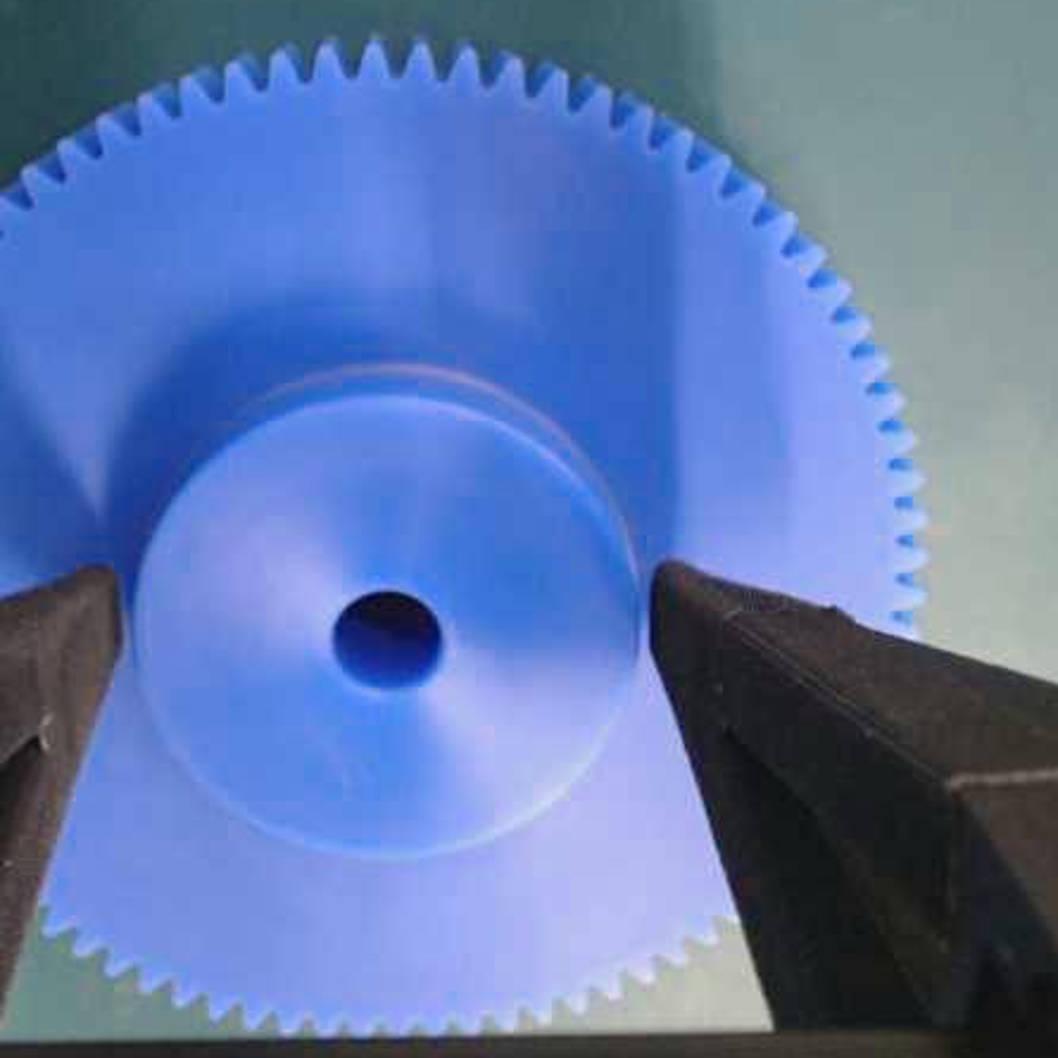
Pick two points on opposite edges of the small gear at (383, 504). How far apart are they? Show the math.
Actual span ≈ 12.5 cm
Edge pixels: (135, 104), (661, 953)
Span in pixels = √((661 - 135)² + (953 - 104)²) = 999 px
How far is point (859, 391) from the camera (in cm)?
17.4
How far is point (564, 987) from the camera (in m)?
0.20
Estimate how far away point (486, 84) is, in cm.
17.3
